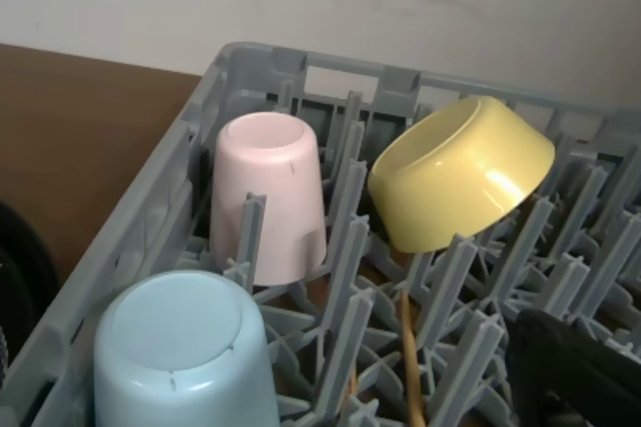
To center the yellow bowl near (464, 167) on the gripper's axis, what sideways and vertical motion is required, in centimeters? You'd move 12.1 centimeters to the right and 6.3 centimeters down.
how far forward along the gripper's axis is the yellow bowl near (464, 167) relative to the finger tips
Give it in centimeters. 19.0 centimeters more.
